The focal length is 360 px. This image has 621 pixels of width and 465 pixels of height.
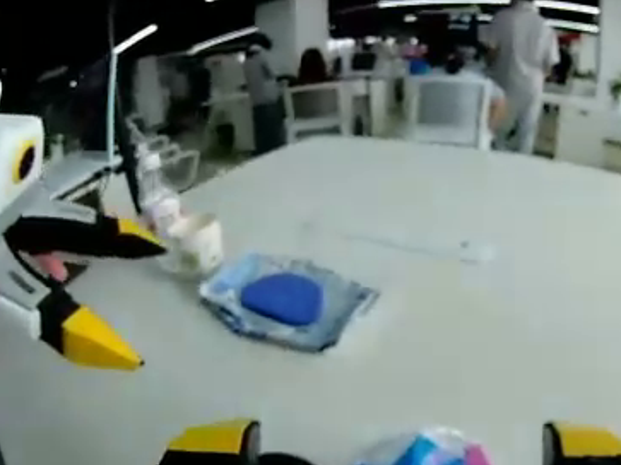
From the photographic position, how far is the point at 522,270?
39.8cm

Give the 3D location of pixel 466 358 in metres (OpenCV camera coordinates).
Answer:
(0.140, 0.116, 0.295)

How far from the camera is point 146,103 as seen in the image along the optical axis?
15.258 ft

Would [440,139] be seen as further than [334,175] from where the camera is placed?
Yes

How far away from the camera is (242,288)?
443 millimetres

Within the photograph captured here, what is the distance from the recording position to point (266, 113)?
3372mm

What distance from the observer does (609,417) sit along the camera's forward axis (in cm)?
19.1

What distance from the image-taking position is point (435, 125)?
191.0 centimetres

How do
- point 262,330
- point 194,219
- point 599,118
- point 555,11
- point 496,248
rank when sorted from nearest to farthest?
1. point 262,330
2. point 496,248
3. point 194,219
4. point 599,118
5. point 555,11

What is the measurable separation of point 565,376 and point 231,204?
0.67 metres

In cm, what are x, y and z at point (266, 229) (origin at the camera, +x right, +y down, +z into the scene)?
(-7.5, -0.5, 61.1)

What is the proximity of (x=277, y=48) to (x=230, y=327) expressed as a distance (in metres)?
5.44

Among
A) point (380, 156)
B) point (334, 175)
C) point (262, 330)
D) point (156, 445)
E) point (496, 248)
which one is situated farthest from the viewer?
point (380, 156)

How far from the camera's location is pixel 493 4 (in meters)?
4.13

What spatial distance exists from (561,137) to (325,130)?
193.1cm

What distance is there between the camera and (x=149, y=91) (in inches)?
183.66

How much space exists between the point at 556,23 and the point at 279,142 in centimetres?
455.8

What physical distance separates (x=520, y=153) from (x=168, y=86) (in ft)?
15.48

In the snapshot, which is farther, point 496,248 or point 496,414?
point 496,248

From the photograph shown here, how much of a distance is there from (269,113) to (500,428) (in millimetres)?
3430

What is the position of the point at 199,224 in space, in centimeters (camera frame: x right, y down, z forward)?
(-15.9, -1.3, 49.8)

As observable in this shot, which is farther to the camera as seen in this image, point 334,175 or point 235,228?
point 334,175

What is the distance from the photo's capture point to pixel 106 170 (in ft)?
2.28
